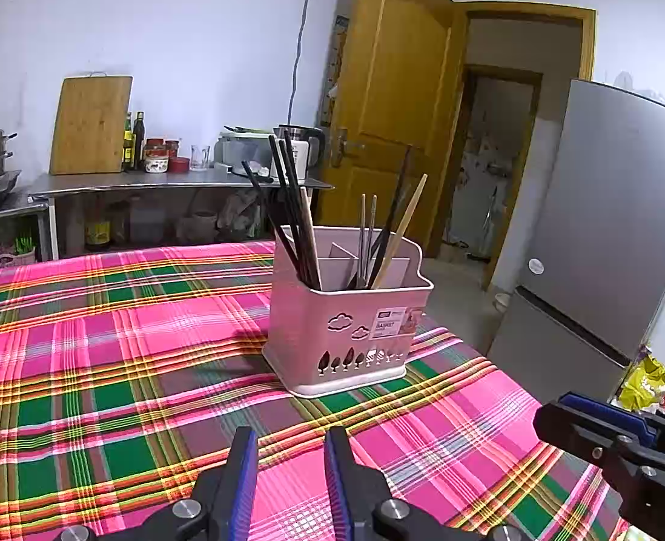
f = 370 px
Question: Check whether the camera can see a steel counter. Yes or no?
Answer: Yes.

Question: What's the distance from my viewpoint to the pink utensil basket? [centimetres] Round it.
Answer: 34cm.

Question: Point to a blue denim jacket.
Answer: The camera can't see the blue denim jacket from here.

